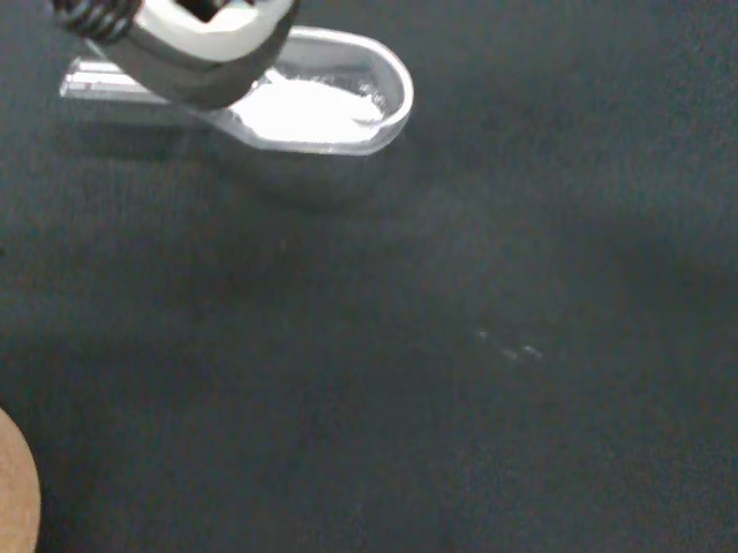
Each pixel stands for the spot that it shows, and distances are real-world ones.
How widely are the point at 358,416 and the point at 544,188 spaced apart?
0.309ft

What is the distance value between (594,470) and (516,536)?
0.027 m

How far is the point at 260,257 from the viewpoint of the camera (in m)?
0.208

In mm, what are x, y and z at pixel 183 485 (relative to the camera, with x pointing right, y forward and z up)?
(-47, 178, -52)

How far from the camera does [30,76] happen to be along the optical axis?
23.7cm

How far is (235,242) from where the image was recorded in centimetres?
21.0

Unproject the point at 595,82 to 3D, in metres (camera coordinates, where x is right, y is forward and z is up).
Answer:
(0.076, 0.242, 0.067)

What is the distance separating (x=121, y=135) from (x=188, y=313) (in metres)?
0.068

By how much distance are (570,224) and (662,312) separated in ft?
0.122

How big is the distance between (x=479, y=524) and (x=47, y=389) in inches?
4.63

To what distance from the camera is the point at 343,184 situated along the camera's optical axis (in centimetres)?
22.1

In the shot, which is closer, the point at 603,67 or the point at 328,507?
the point at 328,507

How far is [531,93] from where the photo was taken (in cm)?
23.9

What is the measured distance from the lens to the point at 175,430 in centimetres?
18.4

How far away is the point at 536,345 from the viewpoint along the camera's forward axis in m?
0.198

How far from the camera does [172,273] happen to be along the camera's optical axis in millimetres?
205

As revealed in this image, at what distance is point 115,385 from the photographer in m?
0.190

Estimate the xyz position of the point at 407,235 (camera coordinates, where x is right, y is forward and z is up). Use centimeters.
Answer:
(1.1, 21.3, 1.3)

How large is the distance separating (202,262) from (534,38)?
5.55 inches
